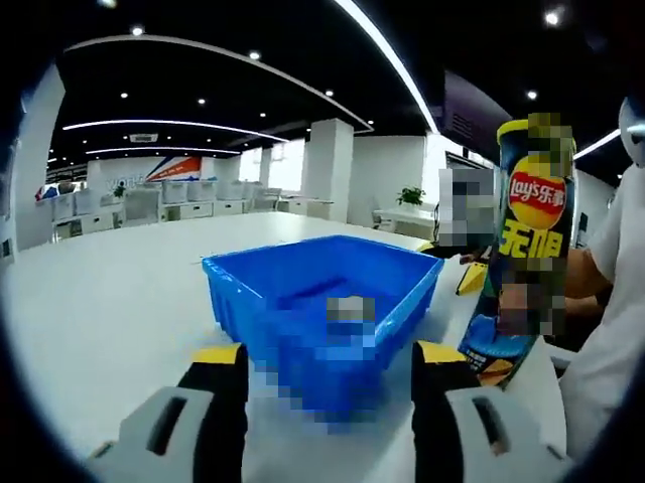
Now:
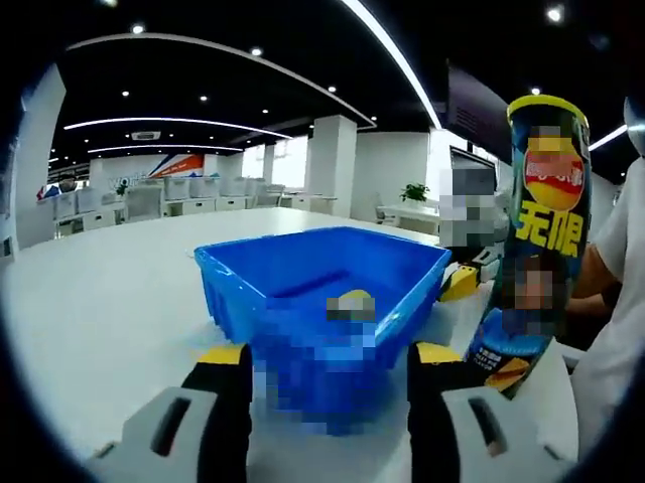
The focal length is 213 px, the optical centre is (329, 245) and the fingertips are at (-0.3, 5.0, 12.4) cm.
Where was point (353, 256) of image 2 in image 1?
[351, 263]
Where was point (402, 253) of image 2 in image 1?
[398, 261]
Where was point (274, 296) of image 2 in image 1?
[277, 301]
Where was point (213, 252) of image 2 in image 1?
[219, 261]
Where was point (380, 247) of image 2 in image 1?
[376, 255]
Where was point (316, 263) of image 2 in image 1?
[315, 270]
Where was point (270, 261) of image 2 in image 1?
[272, 269]
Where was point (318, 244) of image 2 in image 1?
[317, 252]
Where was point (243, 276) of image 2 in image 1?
[248, 283]
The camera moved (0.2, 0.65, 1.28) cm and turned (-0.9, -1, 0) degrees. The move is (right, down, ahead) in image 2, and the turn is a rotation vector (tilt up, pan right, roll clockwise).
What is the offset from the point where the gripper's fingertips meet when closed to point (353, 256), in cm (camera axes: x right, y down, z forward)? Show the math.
Match in image 1: (351, 263)
Lens distortion: small
Without the rotation = (351, 263) rotated by (0.9, 1, 0) degrees = (355, 260)
Disparity in y = 260 - 256 = 4 px, too small to triangulate
Estimated depth ≈ 31.4 cm
Right of the camera = (x - centre x) · depth / focal length = (353 - 329) · 31.4 / 213 = 3.5 cm
Down from the camera = (y - centre y) · depth / focal length = (256 - 245) · 31.4 / 213 = 1.6 cm
Offset = (right, down, depth) - fingertips = (3.5, 1.6, 31.4) - (-0.3, 5.0, 12.4) = (3.8, -3.4, 19.0) cm
Between the fingers? no
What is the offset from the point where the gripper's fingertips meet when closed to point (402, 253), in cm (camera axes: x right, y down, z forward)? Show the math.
Match in image 1: (398, 261)
Lens distortion: small
Without the rotation = (398, 261) rotated by (0.9, 1, 0) degrees = (402, 258)
Disparity in y = 258 - 253 = 5 px, too small to triangulate
Estimated depth ≈ 26.5 cm
Right of the camera ≈ 9.5 cm
Down from the camera ≈ 1.0 cm
Offset = (right, down, depth) - fingertips = (9.5, 1.0, 26.5) - (-0.3, 5.0, 12.4) = (9.8, -4.0, 14.1) cm
Between the fingers? no
